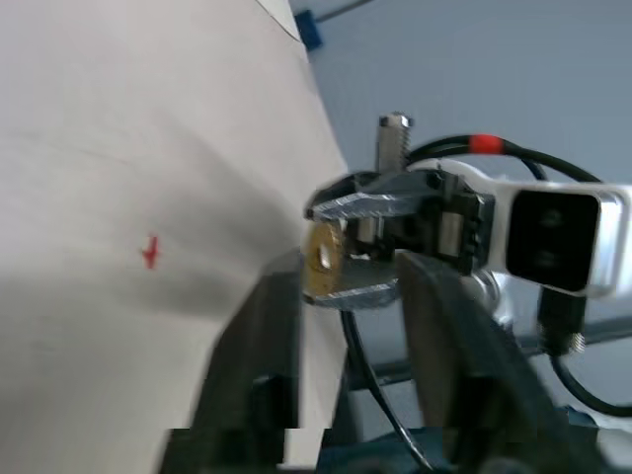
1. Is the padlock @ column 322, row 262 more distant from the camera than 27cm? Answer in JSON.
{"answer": false}
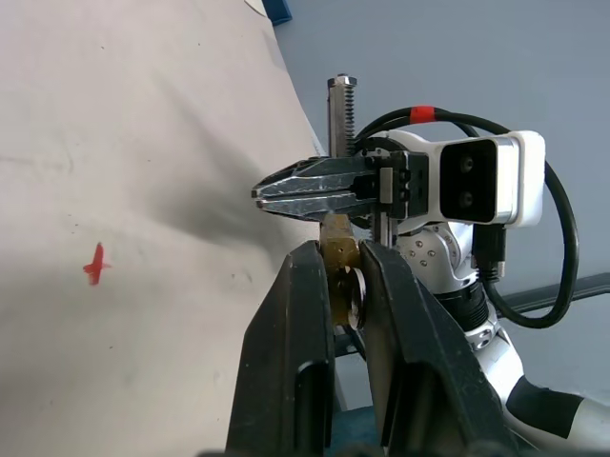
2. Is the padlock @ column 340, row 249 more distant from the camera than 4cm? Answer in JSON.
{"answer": true}
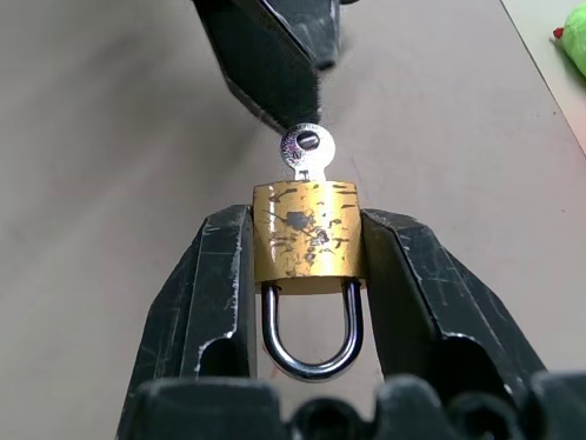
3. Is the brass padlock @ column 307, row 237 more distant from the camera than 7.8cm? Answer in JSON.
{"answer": true}
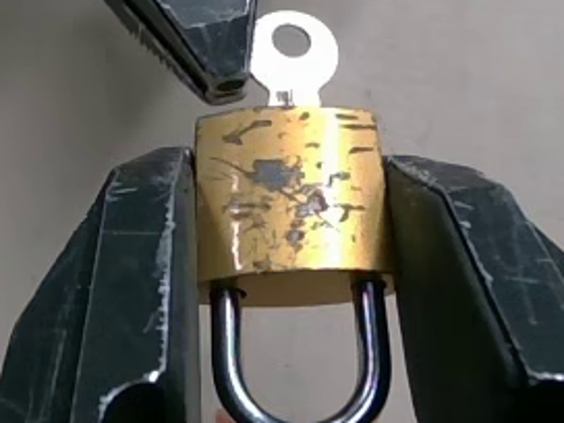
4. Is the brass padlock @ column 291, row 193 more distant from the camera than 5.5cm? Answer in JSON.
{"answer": true}
